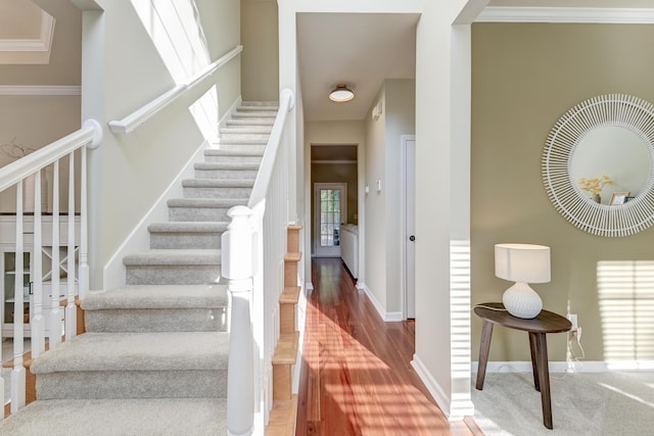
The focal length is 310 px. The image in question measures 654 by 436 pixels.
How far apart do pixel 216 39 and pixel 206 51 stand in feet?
1.26

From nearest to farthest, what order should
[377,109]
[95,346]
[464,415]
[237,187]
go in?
1. [95,346]
2. [464,415]
3. [237,187]
4. [377,109]

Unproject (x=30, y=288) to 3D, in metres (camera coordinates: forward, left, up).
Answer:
(2.51, 2.38, -0.56)

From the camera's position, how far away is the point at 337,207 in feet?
28.6

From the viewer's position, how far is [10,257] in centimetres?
267

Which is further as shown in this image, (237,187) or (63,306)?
(237,187)

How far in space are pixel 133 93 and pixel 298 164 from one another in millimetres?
1320

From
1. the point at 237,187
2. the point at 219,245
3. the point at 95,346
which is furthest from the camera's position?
the point at 237,187

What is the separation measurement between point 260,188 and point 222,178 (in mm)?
1838

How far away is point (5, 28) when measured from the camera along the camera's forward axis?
2234mm

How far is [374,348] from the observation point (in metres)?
2.73

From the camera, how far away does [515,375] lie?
2281 millimetres

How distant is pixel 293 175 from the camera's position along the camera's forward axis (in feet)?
7.72

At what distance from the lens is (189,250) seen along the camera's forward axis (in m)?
2.10

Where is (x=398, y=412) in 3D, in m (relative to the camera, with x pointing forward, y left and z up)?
(1.88, -0.42, -1.16)

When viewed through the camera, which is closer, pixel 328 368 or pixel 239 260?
pixel 239 260

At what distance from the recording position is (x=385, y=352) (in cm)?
266

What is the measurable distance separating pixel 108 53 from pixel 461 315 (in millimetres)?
2478

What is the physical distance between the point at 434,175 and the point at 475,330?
1.23 meters

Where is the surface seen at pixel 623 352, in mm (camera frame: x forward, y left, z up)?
(2350, -2223, -1010)

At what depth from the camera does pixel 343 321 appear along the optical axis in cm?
340

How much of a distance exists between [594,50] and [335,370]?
304 centimetres

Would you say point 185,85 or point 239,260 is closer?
point 239,260
